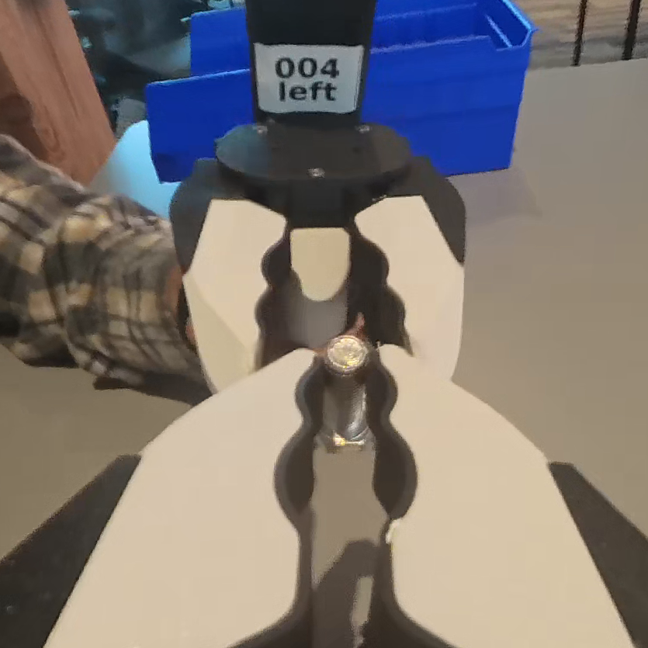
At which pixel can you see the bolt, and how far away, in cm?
(345, 407), 13.5 cm

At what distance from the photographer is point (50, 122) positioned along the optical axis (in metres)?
0.796

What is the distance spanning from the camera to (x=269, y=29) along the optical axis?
0.233 meters

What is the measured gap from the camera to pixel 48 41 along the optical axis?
80.5cm

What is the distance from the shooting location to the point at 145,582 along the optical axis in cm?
7.2

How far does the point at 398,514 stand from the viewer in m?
0.091

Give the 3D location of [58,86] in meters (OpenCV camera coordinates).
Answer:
(-0.320, -0.278, 0.818)

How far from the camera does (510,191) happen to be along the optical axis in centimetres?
49.6

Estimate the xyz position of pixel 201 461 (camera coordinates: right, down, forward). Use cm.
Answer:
(-1.8, 2.1, 9.2)

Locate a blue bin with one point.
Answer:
[438,76]

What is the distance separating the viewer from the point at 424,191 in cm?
22.9

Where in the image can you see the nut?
(345, 352)

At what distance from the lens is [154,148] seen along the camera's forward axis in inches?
19.89
